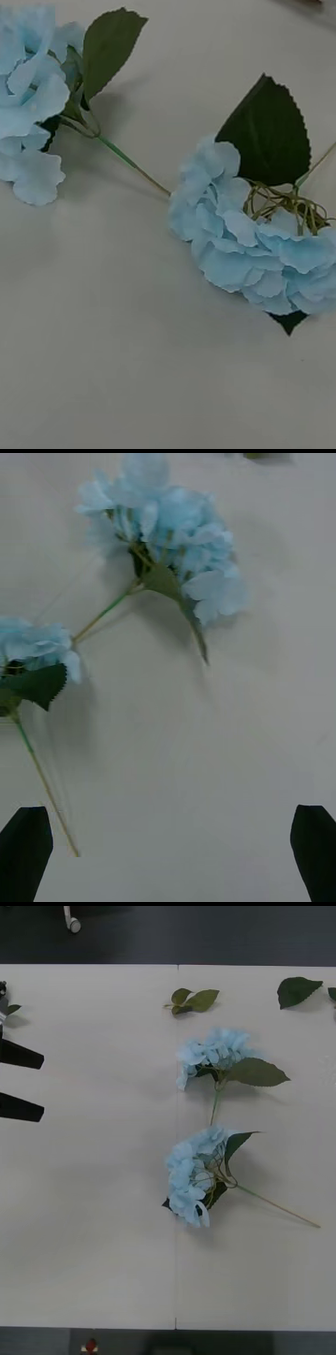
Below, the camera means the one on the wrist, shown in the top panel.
depth at the point at (275, 288) (inches):
13.6
the point at (330, 437) camera depth (inches):
13.5
true distance the point at (134, 310) to the point at (275, 288) (inches):
4.3
